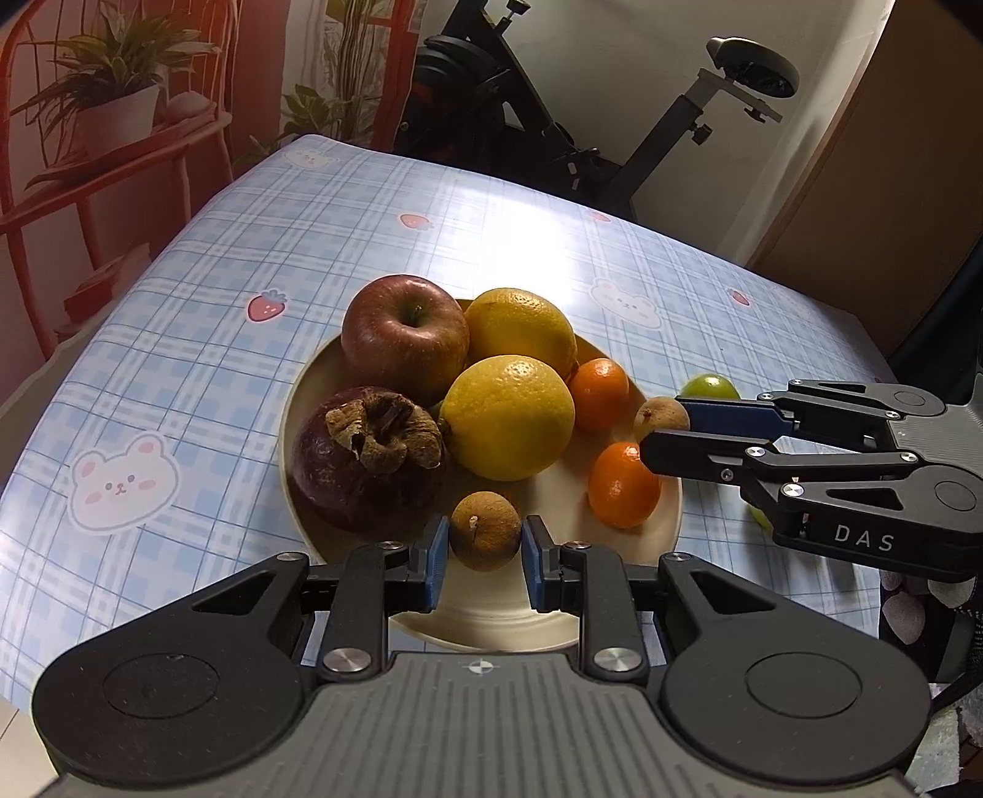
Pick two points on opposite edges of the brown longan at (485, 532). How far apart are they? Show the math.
Actual size ≈ 2.7 cm
Edges: (485, 491), (485, 571)
Size in pixels = 571 − 491 = 80 px
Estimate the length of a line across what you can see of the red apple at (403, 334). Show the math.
Actual size ≈ 5.8 cm
Edges: (345, 313), (466, 358)
Size in pixels = √((466 − 345)² + (358 − 313)²) = 129 px
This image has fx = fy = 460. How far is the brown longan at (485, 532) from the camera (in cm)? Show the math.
Depth = focal length × actual size / size in pixels = 460 × 2.7 / 80 = 15.5 cm
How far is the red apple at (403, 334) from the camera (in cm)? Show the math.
Depth = focal length × actual size / size in pixels = 460 × 5.8 / 129 = 20.7 cm
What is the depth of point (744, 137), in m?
0.931
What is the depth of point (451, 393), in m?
0.188
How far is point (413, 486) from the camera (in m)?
0.161
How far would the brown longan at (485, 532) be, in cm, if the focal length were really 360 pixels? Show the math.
Depth = focal length × actual size / size in pixels = 360 × 2.7 / 80 = 12.2 cm
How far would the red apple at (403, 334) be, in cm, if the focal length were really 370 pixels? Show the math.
Depth = focal length × actual size / size in pixels = 370 × 5.8 / 129 = 16.6 cm
